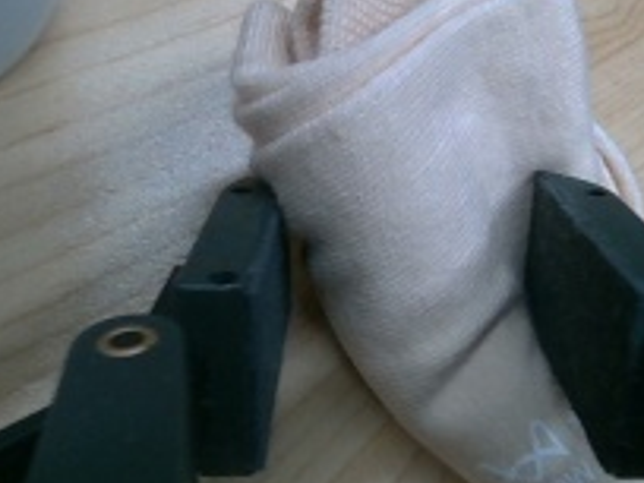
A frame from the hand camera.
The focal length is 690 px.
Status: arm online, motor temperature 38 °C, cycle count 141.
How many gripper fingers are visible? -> There are two gripper fingers visible.
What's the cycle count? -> 141 cycles
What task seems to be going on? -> The gripper seems to be picking up or placing a bundled piece of fabric.
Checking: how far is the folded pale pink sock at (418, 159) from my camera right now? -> about 0.084 m
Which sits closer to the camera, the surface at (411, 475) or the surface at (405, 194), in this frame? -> the surface at (405, 194)
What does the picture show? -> A bundled pale pinkish-beige piece of fabric, which looks like a sock, sits between two black gripper fingers above a light wooden surface.
